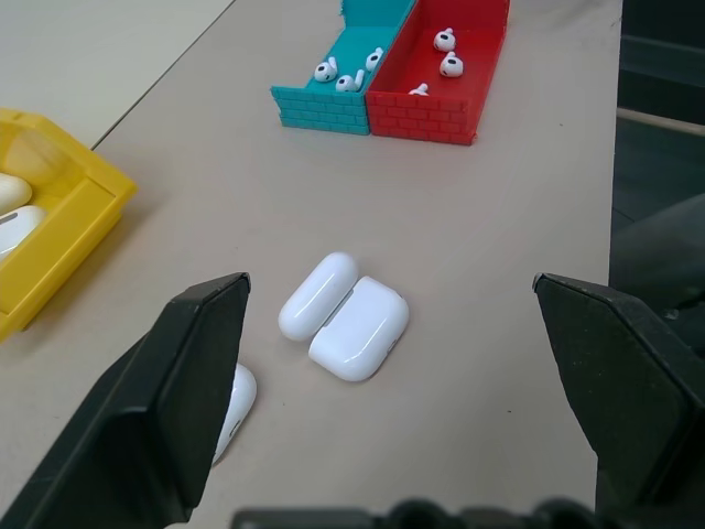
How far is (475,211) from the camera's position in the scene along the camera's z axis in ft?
0.824

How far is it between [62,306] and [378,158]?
0.710 feet

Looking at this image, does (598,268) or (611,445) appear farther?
(598,268)

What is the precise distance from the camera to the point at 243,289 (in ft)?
0.326

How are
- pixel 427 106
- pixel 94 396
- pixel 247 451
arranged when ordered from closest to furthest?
pixel 94 396, pixel 247 451, pixel 427 106

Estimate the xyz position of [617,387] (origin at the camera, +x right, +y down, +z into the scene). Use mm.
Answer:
(44, 20, 72)

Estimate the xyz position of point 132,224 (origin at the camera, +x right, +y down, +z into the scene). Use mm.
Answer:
(-148, -30, 289)

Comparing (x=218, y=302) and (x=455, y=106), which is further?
(x=455, y=106)

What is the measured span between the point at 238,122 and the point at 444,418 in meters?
0.266

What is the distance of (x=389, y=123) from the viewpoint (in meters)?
0.291

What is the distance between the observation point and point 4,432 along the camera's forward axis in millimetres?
219

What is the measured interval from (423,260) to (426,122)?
10.0 cm

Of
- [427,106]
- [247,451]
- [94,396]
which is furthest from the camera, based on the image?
[427,106]

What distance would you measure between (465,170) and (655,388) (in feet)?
0.728

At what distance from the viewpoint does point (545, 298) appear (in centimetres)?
9.8

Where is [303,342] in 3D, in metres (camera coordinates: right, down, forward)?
(-0.025, 0.037, 0.221)

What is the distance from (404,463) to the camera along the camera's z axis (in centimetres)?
18.1

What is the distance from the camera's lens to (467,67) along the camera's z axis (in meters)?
0.324

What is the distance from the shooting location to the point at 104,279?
26.5 cm

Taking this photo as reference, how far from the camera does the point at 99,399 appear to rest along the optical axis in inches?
2.40

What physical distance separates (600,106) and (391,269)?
0.185 m

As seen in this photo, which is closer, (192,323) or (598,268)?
(192,323)

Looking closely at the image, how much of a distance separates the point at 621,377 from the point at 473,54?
32.4cm
